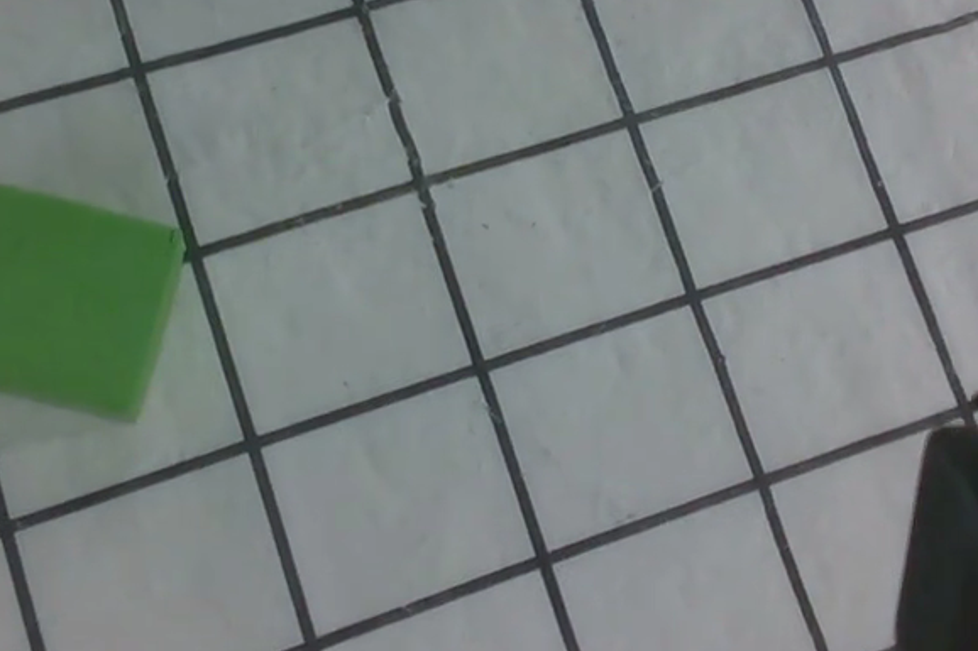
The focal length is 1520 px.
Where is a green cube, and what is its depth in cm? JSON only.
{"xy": [66, 283], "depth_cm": 26.6}
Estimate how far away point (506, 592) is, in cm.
30.0
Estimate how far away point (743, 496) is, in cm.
31.3
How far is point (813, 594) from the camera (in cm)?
31.0
